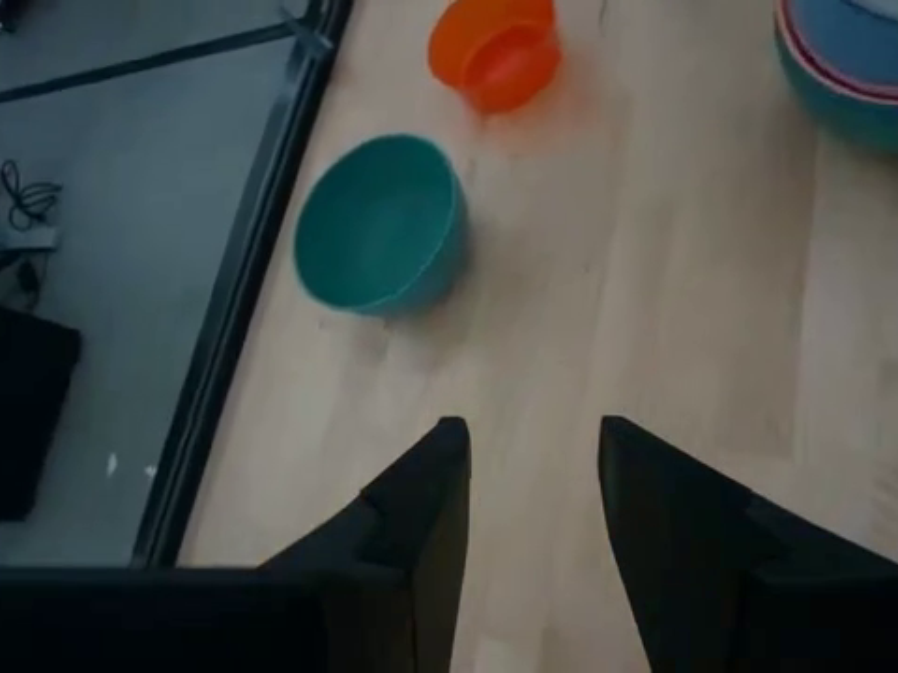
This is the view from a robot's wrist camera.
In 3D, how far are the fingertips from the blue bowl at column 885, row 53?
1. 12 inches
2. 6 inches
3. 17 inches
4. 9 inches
1.
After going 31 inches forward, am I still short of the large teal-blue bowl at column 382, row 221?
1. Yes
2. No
2.
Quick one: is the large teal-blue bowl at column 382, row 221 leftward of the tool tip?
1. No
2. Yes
2.
